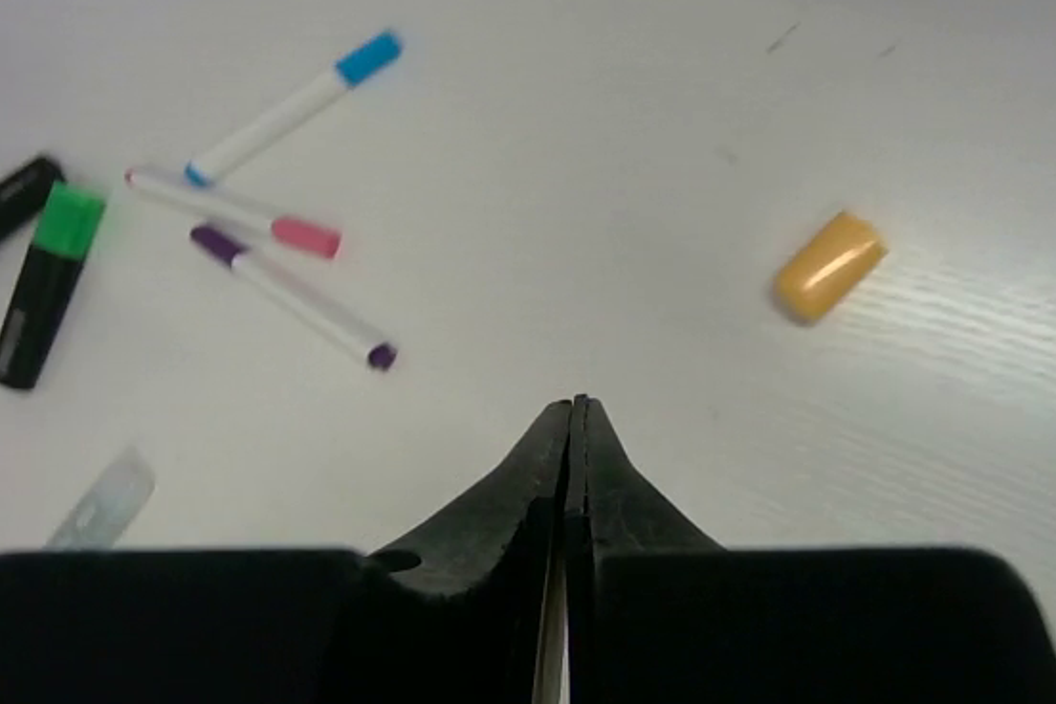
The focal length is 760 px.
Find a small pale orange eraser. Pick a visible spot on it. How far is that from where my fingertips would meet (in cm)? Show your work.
Where the fingertips would meet: pixel (574, 415), depth ≈ 14.9 cm
Small pale orange eraser: pixel (836, 259), depth ≈ 28.9 cm
Ahead = object depth - fingertip depth = 28.9 - 14.9 = 14.0 cm
Right of the fingertips ≈ 9.5 cm
Down from the fingertips ≈ -4.1 cm
Total distance = √(ahead² + right² + down²) = √(14.0² + 9.5² + (-4.1)²) = 17.4 cm
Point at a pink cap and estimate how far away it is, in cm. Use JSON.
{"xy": [293, 230], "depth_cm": 35.1}
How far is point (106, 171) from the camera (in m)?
0.38
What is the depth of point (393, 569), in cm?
6.8
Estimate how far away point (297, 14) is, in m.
0.37
